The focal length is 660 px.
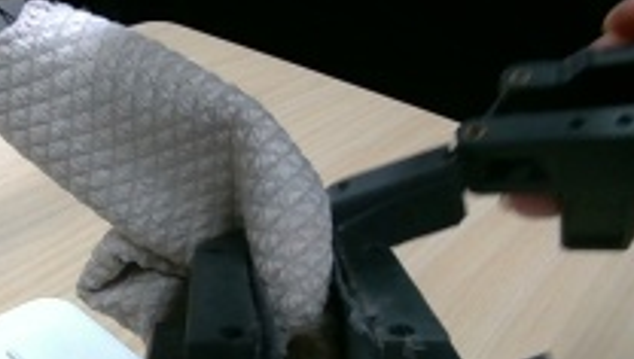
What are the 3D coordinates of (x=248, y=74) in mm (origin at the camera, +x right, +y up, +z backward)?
(-62, 92, -592)

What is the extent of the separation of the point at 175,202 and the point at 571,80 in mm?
130

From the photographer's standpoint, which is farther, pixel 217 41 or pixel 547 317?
pixel 217 41

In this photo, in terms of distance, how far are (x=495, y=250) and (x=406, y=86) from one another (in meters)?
0.93

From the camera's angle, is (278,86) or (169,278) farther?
(278,86)

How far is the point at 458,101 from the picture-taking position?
1.25 m

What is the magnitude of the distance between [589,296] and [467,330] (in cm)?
8.3

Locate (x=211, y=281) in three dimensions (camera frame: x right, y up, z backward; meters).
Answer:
(-0.014, -0.013, -0.085)

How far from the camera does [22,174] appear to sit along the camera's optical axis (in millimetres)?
401

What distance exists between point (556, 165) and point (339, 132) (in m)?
0.34

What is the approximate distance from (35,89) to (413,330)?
6.0 centimetres

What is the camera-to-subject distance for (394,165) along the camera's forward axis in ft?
0.64

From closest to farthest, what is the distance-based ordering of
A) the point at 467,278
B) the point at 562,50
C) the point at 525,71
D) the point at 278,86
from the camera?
the point at 525,71
the point at 467,278
the point at 278,86
the point at 562,50

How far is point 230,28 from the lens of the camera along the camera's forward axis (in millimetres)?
1482

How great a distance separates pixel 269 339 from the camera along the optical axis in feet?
0.29

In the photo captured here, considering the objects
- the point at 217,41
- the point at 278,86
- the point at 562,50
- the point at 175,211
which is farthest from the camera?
the point at 562,50

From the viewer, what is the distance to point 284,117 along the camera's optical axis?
0.52m

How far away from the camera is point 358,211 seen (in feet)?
0.60

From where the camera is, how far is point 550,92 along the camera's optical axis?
192mm

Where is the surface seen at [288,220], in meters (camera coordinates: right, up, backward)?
(-0.004, -0.006, -0.091)

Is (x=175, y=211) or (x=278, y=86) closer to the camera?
(x=175, y=211)

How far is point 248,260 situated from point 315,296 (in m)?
0.01

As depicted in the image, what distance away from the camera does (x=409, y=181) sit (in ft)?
0.61
